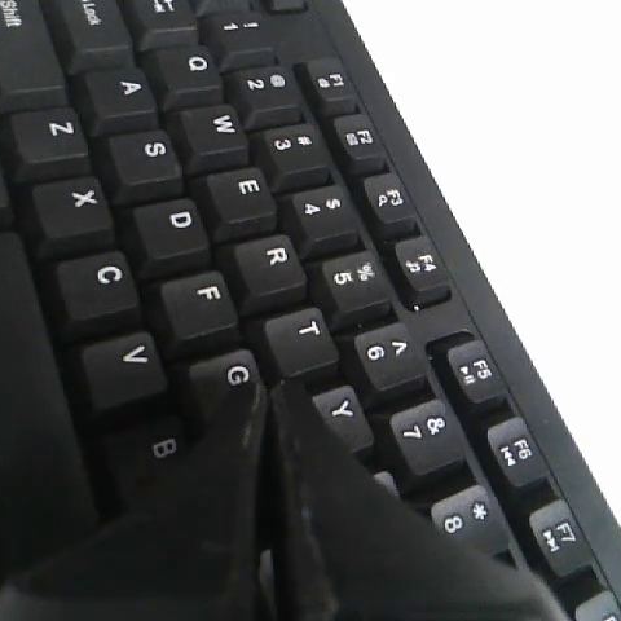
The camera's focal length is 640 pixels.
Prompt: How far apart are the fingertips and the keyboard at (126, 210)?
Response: approx. 63 mm

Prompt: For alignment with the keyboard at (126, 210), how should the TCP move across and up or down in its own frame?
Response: left: 31 mm and up: 40 mm

